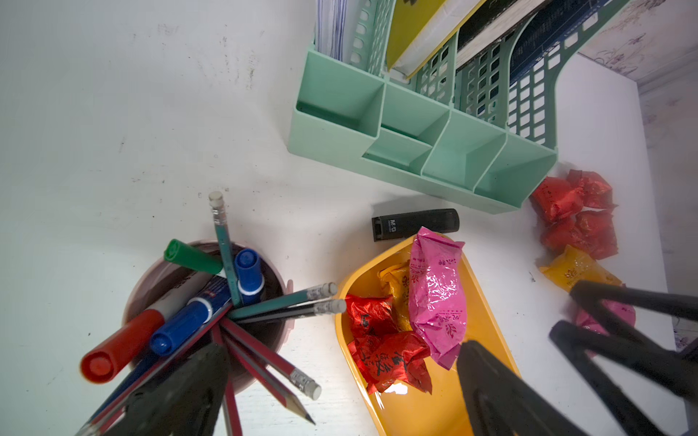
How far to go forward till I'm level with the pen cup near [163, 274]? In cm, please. The pen cup near [163, 274] is 6.8 centimetres ahead.
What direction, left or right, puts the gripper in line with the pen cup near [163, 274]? Going by the photo, left.
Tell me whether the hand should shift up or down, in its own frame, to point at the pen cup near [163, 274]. The gripper should go down.
